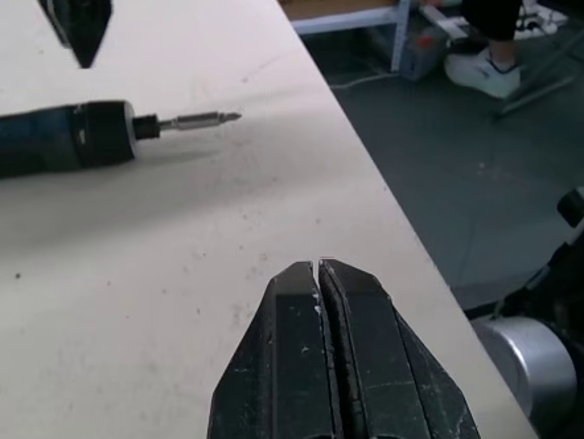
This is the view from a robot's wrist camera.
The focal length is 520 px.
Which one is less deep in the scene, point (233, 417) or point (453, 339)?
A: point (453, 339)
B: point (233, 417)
B: point (233, 417)
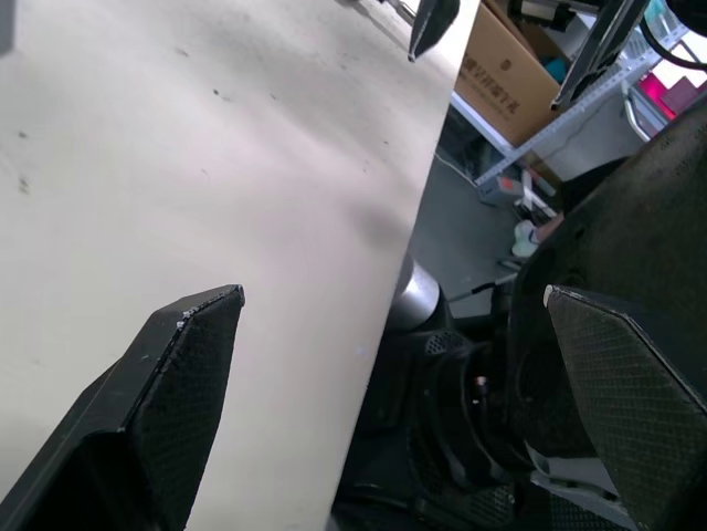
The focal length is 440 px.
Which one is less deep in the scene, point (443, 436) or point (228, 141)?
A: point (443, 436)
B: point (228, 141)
B: point (228, 141)
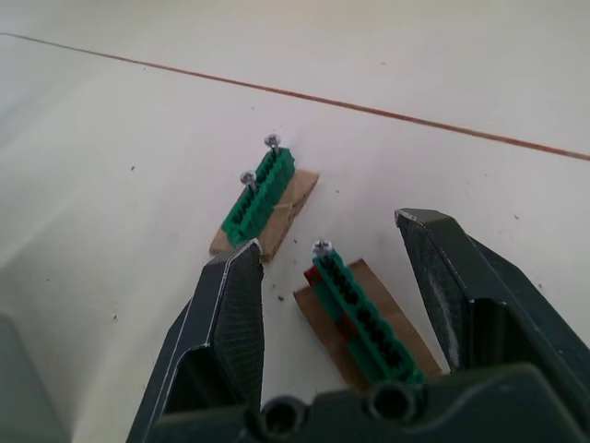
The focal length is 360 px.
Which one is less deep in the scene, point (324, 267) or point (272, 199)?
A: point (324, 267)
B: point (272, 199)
A: point (324, 267)
